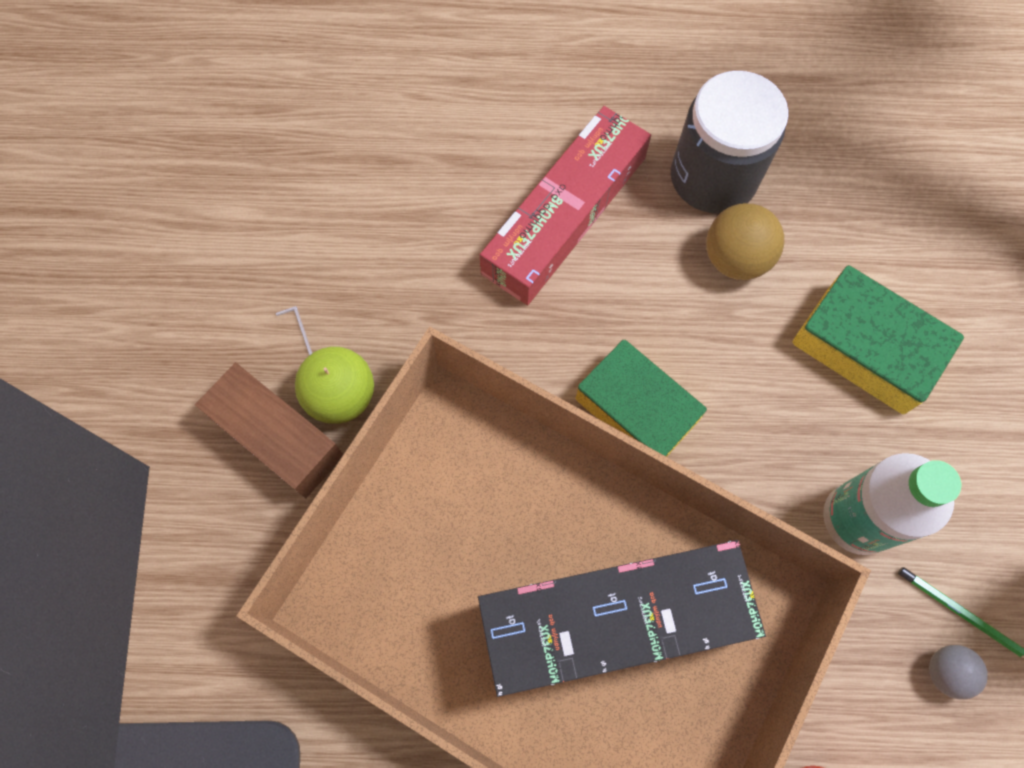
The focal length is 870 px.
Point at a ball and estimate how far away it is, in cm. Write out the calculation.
Location: (958, 672)
Opposite edges: (947, 694), (969, 649)
Size in pixels = √((969 - 947)² + (694 - 649)²) = 50 px
Real size ≈ 3.7 cm
Depth = focal length × real size / size in pixels = 870 × 3.7 / 50 = 64.4 cm
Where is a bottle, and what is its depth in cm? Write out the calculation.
Location: (892, 504)
Opposite edges: (879, 462), (906, 542)
Size in pixels = √((906 - 879)² + (542 - 462)²) = 84 px
Real size ≈ 6.0 cm
Depth = focal length × real size / size in pixels = 870 × 6.0 / 84 = 62.1 cm
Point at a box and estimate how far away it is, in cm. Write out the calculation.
Location: (564, 205)
Opposite edges: (499, 285), (630, 121)
Size in pixels = √((630 - 499)² + (285 - 121)²) = 210 px
Real size ≈ 19.7 cm
Depth = focal length × real size / size in pixels = 870 × 19.7 / 210 = 81.6 cm
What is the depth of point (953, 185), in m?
0.82
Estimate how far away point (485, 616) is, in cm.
61.8
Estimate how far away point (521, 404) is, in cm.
72.6
